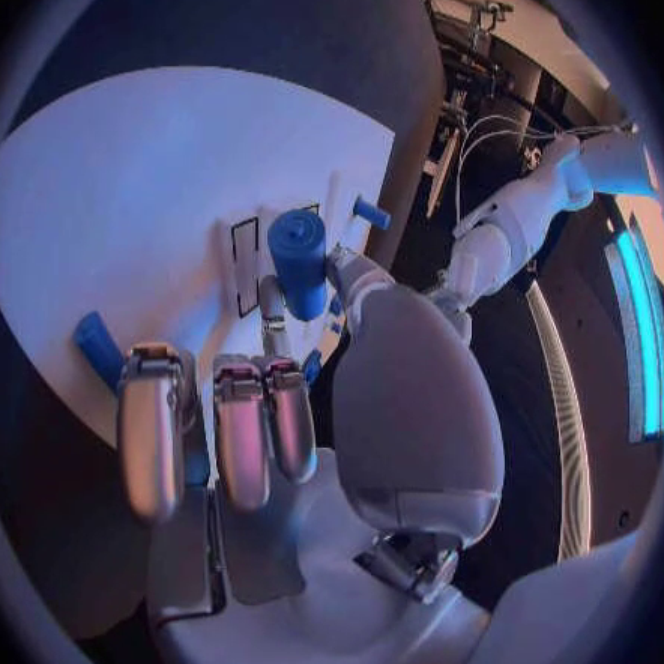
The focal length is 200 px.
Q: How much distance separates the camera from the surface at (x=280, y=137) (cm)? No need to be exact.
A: ~10 centimeters
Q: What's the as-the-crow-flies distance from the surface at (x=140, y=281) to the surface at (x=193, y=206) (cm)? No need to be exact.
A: ~4 centimeters
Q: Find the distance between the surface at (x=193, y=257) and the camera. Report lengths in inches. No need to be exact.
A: ~4 inches
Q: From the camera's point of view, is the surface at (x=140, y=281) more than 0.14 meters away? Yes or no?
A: no
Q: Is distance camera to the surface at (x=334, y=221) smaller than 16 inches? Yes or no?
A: yes
